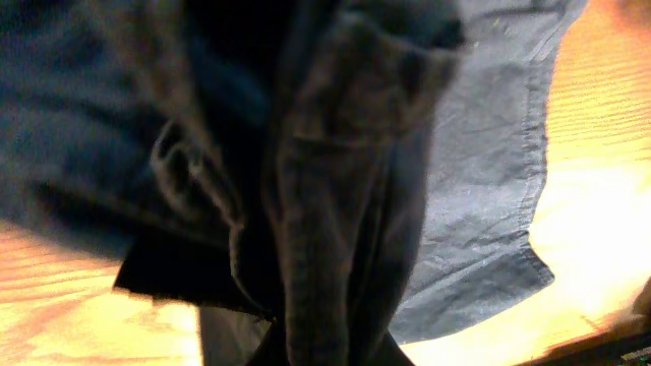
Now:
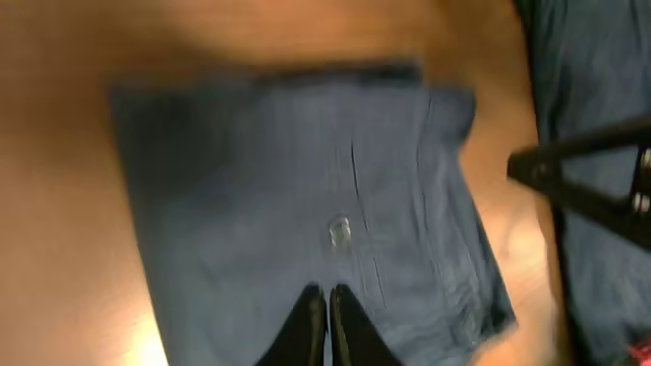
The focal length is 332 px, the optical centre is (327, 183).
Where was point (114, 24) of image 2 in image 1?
out of view
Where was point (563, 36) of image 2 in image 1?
out of view
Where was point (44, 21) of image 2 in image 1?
out of view
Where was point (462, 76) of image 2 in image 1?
out of view
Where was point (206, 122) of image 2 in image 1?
out of view
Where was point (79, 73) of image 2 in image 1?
out of view
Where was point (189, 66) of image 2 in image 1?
out of view
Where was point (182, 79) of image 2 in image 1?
out of view
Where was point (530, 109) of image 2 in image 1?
out of view
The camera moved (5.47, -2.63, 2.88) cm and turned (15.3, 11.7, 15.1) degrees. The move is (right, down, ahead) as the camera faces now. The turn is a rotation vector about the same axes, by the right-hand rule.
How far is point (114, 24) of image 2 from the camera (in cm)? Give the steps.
In image 1: out of view, so can't triangulate
Depth by eye ≈ 19.6 cm
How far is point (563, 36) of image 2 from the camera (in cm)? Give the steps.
In image 1: out of view, so can't triangulate
Depth by eye ≈ 37.1 cm
